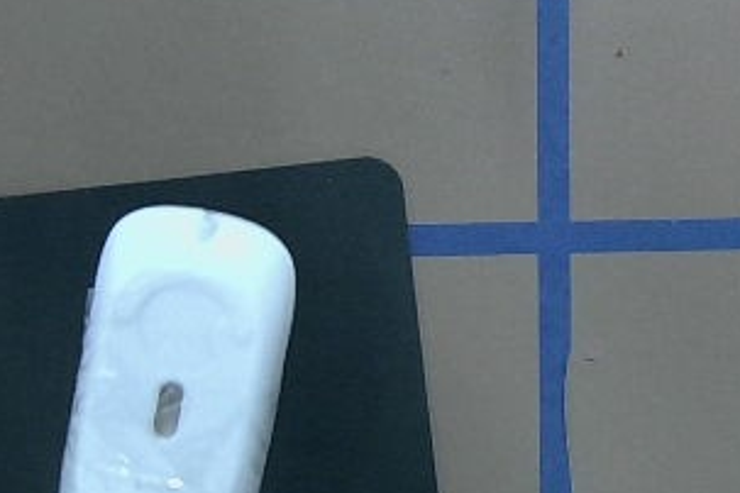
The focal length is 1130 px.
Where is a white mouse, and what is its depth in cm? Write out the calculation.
Pixel: (196, 284)
Edge pixels: (76, 381), (273, 416)
Apparent size = sqrt((273 - 76)^2 + (416 - 381)^2) = 200 px
Physical size: about 5.5 cm
Depth = focal length * physical size / apparent size = 1130 * 5.5 / 200 = 31.1 cm
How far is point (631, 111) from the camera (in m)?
0.351
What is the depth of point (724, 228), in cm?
35.5
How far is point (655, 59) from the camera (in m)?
0.351
